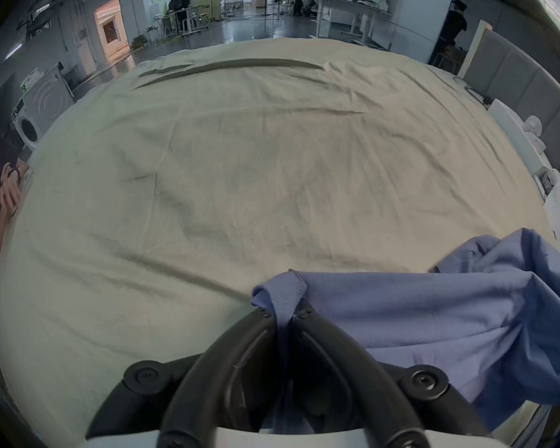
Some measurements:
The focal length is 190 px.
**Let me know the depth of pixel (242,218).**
around 14.0 cm

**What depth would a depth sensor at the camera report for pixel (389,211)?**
around 14.3 cm

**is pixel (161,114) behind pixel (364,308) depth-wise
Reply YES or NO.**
YES

